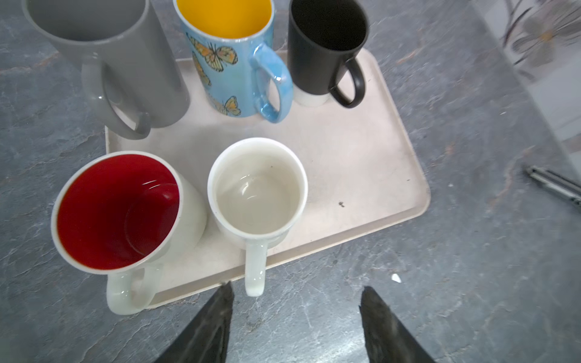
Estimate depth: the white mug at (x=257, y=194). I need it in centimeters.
About 25 centimetres.
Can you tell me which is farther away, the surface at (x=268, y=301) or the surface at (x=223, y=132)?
My answer is the surface at (x=223, y=132).
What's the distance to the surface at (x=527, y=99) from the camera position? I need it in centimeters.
Roughly 40 centimetres.
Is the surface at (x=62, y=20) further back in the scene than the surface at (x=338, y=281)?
Nope
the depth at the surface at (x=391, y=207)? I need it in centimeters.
Somewhere near 28 centimetres.
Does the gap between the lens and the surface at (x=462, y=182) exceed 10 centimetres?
Yep
